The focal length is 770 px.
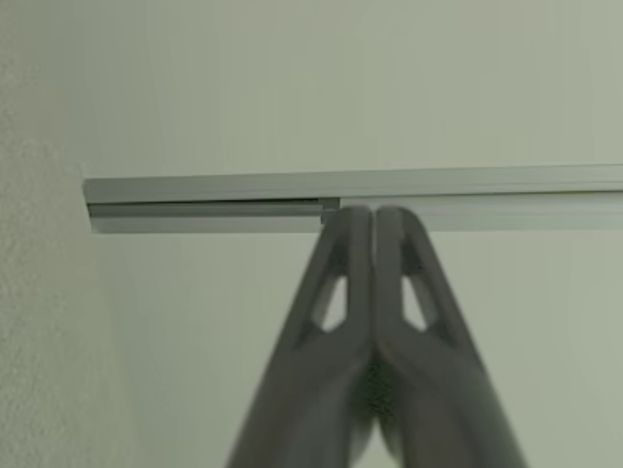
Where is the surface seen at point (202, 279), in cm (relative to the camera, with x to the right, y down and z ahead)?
(-10.4, 4.4, 77.4)

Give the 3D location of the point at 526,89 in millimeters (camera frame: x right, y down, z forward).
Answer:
(194, -130, 676)

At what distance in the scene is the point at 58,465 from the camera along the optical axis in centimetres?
36.6

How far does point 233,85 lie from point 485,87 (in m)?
0.228

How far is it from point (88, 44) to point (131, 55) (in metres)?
0.037

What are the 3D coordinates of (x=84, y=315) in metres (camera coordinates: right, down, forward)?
(-0.112, 0.041, 0.403)

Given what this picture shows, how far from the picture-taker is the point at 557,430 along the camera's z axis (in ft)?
2.587

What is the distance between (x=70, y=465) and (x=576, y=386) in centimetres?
54.3

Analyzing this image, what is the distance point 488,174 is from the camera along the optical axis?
0.705m

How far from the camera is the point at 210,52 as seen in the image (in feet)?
2.262

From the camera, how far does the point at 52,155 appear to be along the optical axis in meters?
0.369

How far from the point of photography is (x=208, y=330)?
0.810 meters

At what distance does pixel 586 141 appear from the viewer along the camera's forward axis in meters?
0.692

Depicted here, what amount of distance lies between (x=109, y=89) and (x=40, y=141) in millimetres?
376

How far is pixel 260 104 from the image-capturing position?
2.328 ft

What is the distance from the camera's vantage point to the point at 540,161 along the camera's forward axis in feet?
2.285
